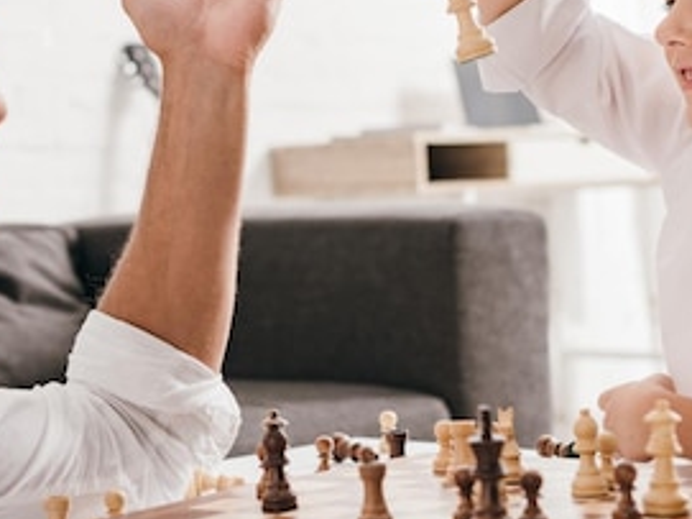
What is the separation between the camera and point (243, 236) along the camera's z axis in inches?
150

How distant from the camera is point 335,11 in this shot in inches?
201

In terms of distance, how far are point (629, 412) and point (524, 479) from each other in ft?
1.55

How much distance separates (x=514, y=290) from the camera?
12.0 ft

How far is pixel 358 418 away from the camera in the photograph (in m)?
3.35

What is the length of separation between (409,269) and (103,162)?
3.81ft

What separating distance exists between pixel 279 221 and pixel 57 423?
2248 millimetres

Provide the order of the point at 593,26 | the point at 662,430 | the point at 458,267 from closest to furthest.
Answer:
the point at 662,430, the point at 593,26, the point at 458,267

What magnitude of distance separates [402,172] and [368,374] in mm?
1114

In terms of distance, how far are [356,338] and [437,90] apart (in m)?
1.79

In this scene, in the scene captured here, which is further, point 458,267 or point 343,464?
point 458,267

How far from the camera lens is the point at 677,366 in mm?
1857

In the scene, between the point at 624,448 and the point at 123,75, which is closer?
the point at 624,448

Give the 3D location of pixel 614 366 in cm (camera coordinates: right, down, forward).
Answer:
(78, 31, 595)

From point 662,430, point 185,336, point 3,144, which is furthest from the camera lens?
point 3,144

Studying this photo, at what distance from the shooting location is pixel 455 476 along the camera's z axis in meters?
1.33

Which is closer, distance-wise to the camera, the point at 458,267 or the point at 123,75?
the point at 458,267

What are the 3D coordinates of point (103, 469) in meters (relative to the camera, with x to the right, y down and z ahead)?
(-0.19, 0.16, 1.57)

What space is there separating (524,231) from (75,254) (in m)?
0.91

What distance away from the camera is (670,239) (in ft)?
6.19

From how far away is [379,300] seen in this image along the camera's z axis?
3659 mm

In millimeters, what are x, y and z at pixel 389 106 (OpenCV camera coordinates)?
(114, -400, 5231)

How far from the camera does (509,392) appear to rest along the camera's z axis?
3638mm
